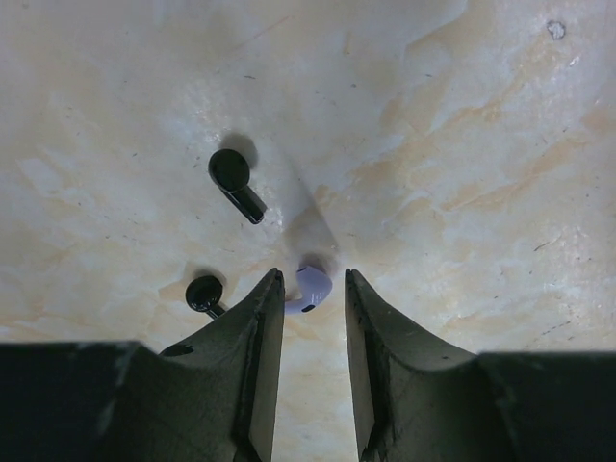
what depth is the loose lavender earbud at [313, 287] at
Depth: 16.3 centimeters.
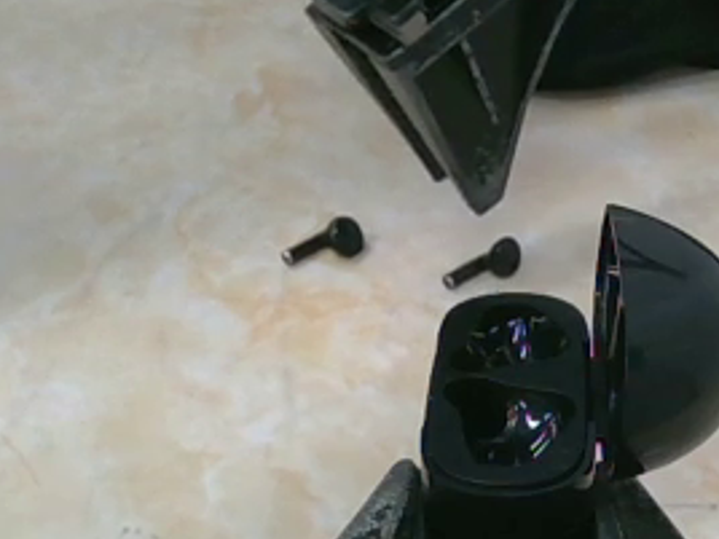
what depth is point [548, 205] at
Depth: 45.2 centimeters.
